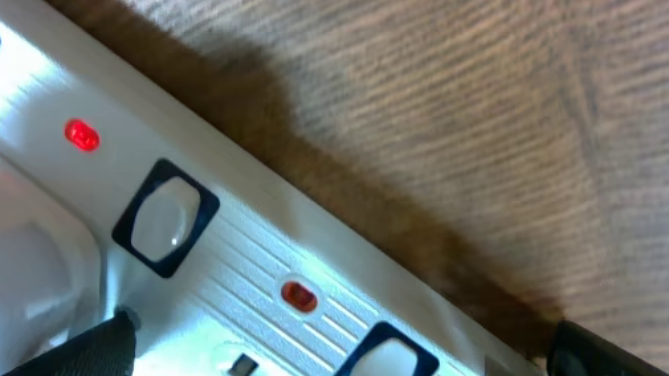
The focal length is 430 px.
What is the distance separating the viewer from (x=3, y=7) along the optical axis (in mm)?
86

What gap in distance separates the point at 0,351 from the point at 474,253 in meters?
0.087

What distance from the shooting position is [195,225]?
8.4 cm

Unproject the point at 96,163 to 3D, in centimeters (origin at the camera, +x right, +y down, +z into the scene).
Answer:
(-4.7, -0.5, 8.5)

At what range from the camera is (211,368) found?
0.305ft

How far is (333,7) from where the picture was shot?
0.271 ft

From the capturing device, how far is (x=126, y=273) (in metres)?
0.088

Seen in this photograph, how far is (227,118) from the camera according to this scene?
0.098m

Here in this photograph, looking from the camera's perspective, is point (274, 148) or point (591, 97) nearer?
point (591, 97)

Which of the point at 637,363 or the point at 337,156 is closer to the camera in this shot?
the point at 637,363

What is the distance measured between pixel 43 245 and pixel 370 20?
0.071 metres

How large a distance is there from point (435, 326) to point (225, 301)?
0.042 meters

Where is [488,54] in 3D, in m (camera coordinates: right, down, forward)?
(0.028, -0.024, 0.078)

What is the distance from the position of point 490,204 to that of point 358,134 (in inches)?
1.22

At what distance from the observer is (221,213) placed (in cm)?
8.4

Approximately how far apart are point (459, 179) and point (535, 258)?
0.024 metres

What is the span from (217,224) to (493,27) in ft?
0.207

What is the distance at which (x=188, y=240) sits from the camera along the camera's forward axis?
0.085 m

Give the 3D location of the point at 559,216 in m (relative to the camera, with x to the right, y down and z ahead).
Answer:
(0.045, 0.006, 0.085)

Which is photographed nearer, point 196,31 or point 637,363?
point 637,363

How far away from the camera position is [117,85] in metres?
0.087
